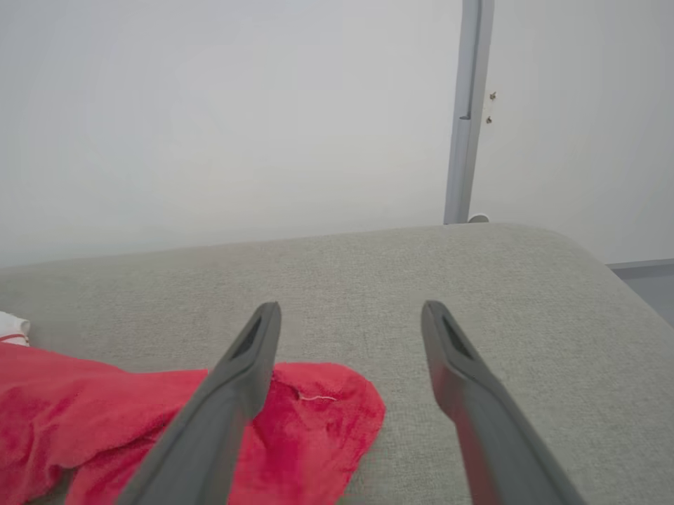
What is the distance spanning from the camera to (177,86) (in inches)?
19.56

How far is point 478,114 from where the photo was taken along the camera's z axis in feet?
1.849

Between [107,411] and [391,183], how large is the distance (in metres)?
0.513

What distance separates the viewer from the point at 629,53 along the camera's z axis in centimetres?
56.8

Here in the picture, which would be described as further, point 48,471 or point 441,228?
point 441,228

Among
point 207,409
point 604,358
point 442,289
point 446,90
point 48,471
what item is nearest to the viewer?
point 207,409

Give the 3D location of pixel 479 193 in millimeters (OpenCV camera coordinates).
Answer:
(284, -118, 689)

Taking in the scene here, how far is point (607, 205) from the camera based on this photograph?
733mm

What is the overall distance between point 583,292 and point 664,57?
0.559m

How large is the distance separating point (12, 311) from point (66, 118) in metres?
0.295

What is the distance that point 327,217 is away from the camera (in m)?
0.630

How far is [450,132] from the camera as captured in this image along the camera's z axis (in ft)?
1.854

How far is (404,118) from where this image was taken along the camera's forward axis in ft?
1.795

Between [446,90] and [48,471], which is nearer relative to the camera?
[48,471]

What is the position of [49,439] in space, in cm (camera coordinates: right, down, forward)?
(-15.9, 10.4, 18.8)

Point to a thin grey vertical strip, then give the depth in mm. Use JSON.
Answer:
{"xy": [468, 113], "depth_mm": 557}

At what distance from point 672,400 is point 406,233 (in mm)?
291

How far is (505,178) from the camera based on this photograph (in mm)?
679

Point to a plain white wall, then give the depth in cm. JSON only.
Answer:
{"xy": [174, 105], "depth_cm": 51.0}
